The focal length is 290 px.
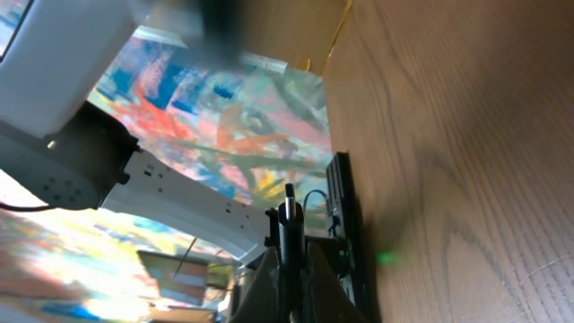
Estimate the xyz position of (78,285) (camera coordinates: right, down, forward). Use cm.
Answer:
(-185.3, 113.1, 259.2)

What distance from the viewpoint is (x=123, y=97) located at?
93.5 cm

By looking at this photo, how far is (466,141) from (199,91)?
0.795m

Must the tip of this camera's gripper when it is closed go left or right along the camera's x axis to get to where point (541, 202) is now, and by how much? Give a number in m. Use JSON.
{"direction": "right", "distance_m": 0.188}

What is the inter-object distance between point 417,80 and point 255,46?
51.1cm

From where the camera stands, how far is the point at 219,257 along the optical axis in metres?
1.721

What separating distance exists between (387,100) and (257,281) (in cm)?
43.2

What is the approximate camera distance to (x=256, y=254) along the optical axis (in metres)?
0.375

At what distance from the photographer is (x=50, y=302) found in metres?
3.010

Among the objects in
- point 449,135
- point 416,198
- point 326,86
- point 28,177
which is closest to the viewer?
point 28,177

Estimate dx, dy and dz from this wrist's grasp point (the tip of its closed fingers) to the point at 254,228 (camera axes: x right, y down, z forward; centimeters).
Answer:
(-3.9, 5.4, 28.5)

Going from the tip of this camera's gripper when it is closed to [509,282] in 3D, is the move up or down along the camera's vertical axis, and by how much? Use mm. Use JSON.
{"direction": "down", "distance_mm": 60}

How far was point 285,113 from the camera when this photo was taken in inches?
38.45

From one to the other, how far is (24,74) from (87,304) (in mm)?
3778

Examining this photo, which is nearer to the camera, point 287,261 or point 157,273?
point 287,261

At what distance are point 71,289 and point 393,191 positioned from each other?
331.2 cm

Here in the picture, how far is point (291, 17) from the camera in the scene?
2.362 ft

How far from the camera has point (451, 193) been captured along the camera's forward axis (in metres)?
0.295

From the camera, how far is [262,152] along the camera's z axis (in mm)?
1139

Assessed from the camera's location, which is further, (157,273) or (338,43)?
(157,273)

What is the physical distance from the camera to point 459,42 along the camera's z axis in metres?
0.322

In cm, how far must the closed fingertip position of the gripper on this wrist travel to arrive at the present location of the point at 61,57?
22.1

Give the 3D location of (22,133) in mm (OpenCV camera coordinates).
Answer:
(-215, -22, 237)

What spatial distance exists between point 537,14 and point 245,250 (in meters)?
0.374

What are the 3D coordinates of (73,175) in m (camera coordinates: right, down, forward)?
(-0.188, 0.014, 0.258)

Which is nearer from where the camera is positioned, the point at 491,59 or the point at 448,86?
the point at 491,59

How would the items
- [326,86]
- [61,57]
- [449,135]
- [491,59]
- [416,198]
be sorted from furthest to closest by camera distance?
[326,86] > [416,198] > [449,135] > [491,59] > [61,57]
